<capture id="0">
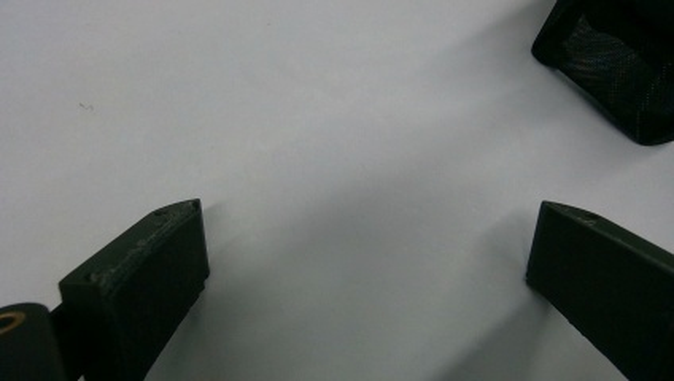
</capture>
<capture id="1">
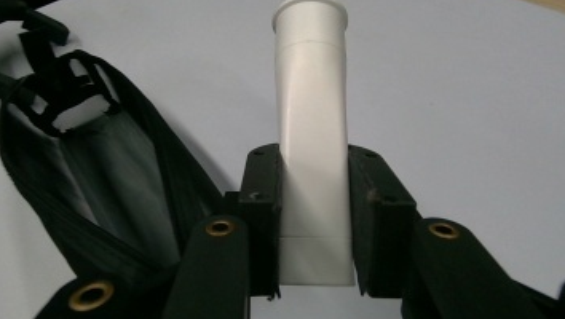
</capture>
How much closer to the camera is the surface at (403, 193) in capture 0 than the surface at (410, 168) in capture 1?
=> 119 millimetres
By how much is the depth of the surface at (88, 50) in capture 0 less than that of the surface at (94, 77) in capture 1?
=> 123 millimetres
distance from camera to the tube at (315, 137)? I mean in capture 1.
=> 98 millimetres
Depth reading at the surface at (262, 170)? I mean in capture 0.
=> 115 millimetres
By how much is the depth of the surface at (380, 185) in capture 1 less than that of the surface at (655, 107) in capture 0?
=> 27 millimetres
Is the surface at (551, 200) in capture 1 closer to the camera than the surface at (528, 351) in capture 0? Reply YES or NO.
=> NO
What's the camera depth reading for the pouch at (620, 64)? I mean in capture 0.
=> 110 millimetres
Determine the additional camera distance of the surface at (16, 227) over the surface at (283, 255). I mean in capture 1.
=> 147 millimetres
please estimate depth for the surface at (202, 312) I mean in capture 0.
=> 95 millimetres
